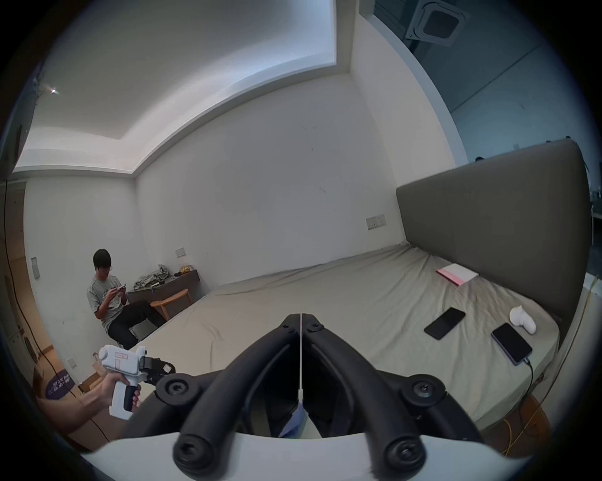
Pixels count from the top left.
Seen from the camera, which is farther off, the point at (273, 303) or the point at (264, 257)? the point at (264, 257)
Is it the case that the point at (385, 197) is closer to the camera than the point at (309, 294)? no
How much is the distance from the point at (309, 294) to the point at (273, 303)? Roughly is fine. 0.2 metres
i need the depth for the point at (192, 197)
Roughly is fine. 1.7 metres
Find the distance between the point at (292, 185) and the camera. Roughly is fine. 1.6 metres
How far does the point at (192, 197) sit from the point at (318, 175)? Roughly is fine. 1.4 metres
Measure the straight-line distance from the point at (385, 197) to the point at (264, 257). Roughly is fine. 1.3 metres
